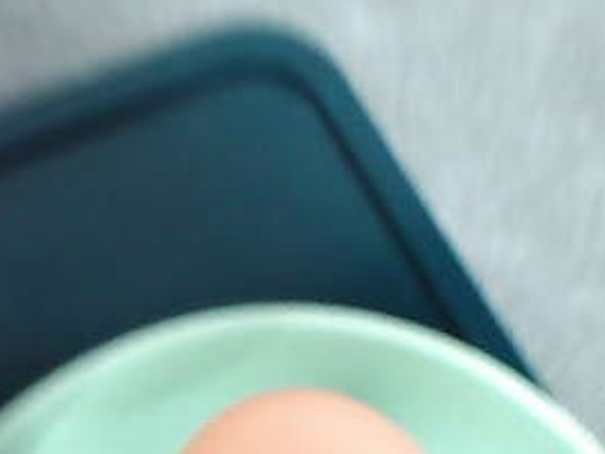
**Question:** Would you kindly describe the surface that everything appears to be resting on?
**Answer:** It appears to be a light grey surface that looks like fabric.

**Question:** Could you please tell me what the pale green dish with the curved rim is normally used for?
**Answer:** Holding or serving food

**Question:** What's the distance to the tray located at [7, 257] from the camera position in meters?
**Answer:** 0.240 meters

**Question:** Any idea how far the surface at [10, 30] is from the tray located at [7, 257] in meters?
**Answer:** 0.065 meters

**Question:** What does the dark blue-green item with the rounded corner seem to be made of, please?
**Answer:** It seems to be made of smooth plastic.

